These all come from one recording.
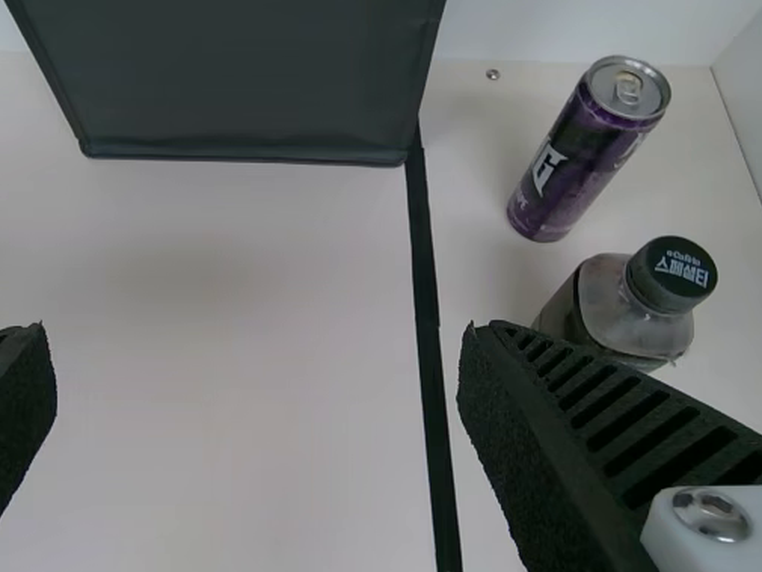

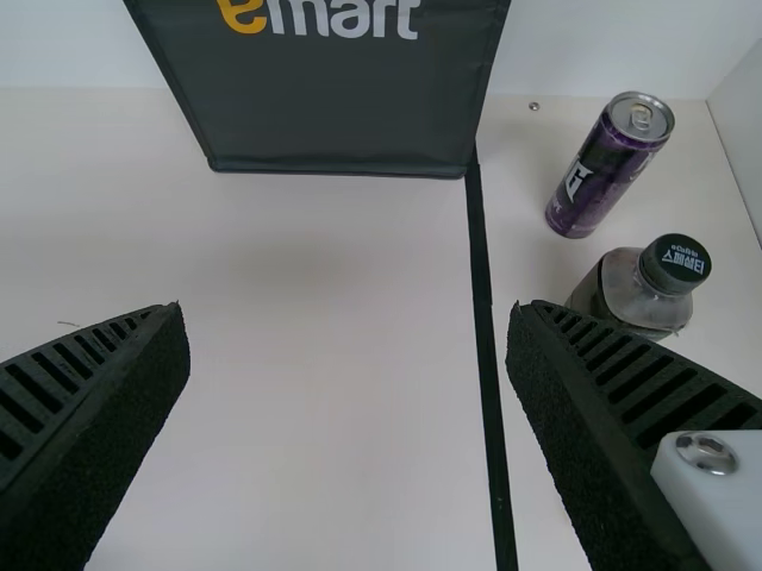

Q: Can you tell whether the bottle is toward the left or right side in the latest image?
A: right
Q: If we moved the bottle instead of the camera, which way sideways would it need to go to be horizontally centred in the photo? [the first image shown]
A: left
